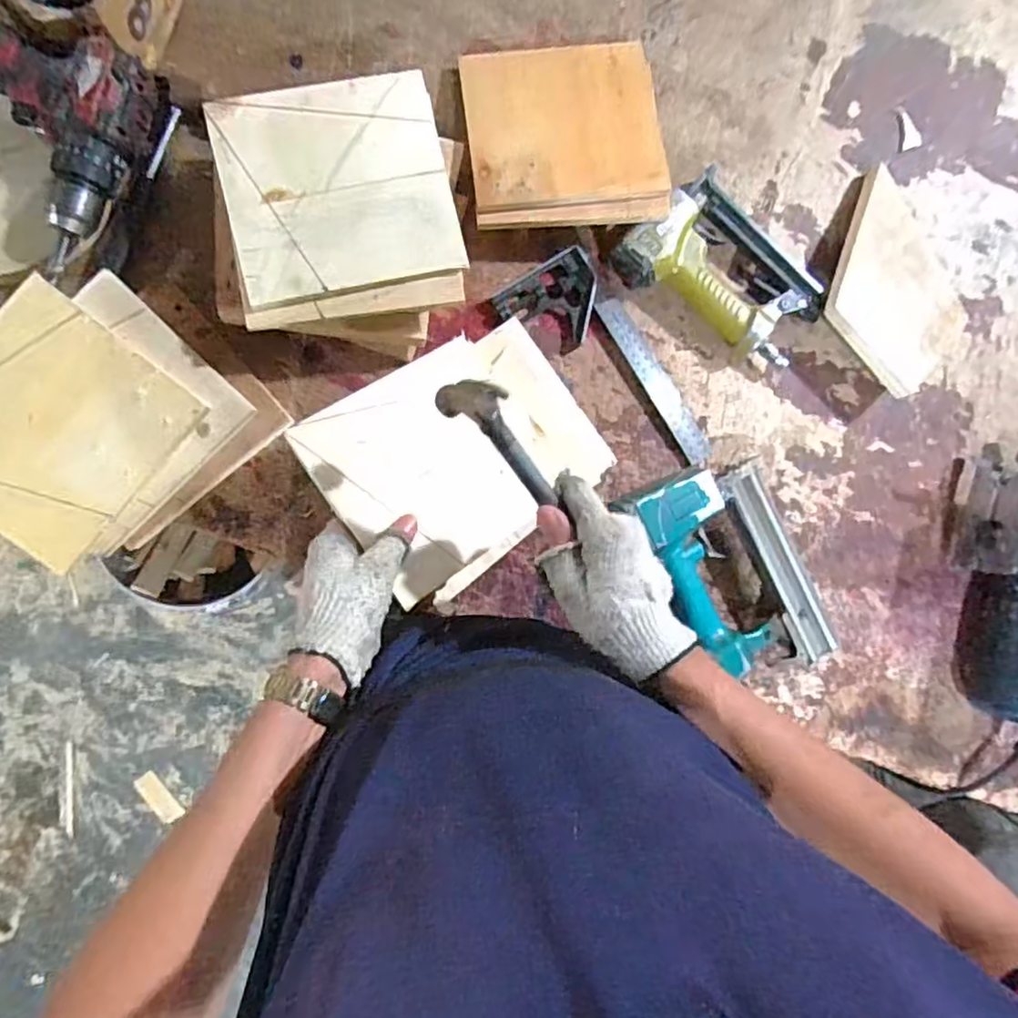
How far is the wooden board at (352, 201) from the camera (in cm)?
52.9
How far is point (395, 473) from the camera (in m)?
0.536
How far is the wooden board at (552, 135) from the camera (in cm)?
62.3
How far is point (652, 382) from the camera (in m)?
0.639
